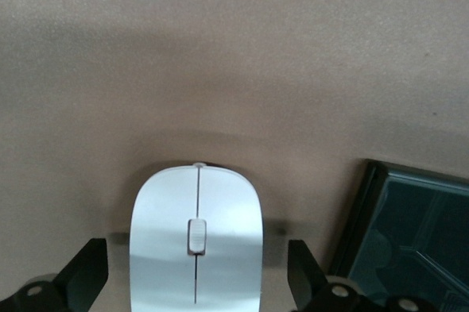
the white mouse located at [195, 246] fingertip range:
47 millimetres
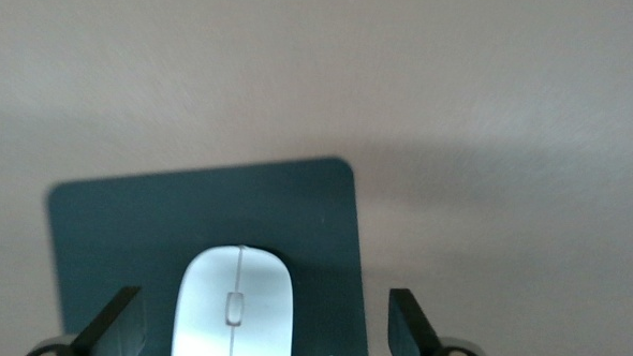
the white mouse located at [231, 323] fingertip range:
36 millimetres
